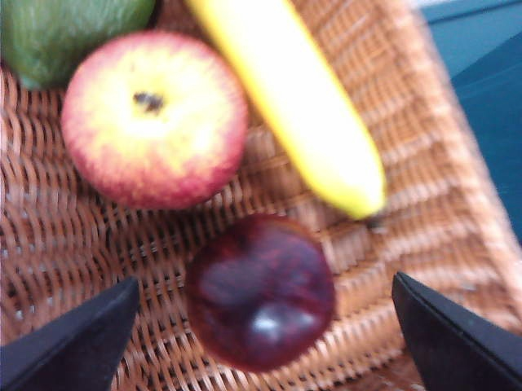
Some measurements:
Question: Tell me the width of the plum at (261, 290) in the real world. No need to be exact.
Answer: Around 6 cm

Question: If I'm looking through this camera, how far away is the plum at (261, 290)? No need to be exact.
Answer: Around 13 cm

